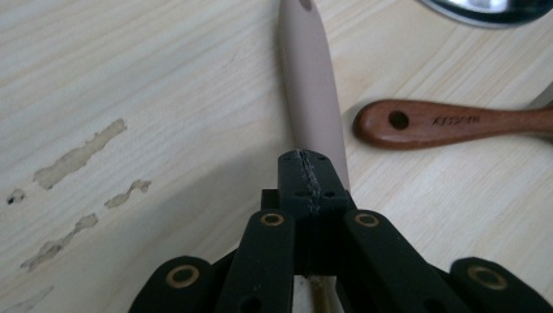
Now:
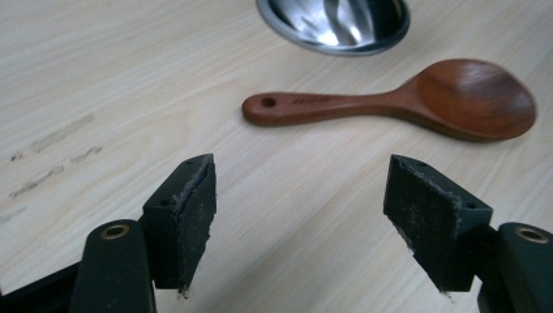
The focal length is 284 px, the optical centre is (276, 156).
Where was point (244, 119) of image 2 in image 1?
[354, 134]
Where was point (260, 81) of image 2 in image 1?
[370, 67]
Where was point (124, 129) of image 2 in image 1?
[179, 149]
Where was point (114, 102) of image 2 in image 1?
[154, 95]
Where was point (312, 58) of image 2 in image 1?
[439, 27]
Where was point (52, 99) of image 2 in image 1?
[49, 86]
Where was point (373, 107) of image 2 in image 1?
[530, 130]
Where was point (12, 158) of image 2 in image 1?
[7, 200]
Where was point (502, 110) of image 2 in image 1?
out of view
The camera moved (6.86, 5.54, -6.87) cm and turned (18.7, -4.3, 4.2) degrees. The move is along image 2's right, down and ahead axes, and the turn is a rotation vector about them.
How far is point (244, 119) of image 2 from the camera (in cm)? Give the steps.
Match in image 1: (354, 134)
Lens distortion: small
With the camera's turn undone = (354, 134) rotated by (-18.7, 4.3, -4.2) degrees = (382, 222)
Disparity in x = 382 - 244 = 138 px
Pixels from centre = 382 - 276 = 106 px
Depth = (focal length * move right - pixels from centre * move ahead) / disparity = (284 * 6.86 - 106 * (-6.87)) / 138 = (1948.24 - (-728.22)) / 138 = 2676.46 / 138 = 19.4 cm
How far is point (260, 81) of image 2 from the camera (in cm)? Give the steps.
Match in image 1: (370, 67)
Lens distortion: small
With the camera's turn undone = (370, 67) rotated by (-18.7, 4.3, -4.2) degrees = (386, 154)
Disparity in x = 386 - 260 = 126 px
Pixels from centre = 386 - 276 = 110 px
Depth = (focal length * move right - pixels from centre * move ahead) / disparity = (284 * 6.86 - 110 * (-6.87)) / 126 = (1948.24 - (-755.7)) / 126 = 2703.94 / 126 = 21.5 cm
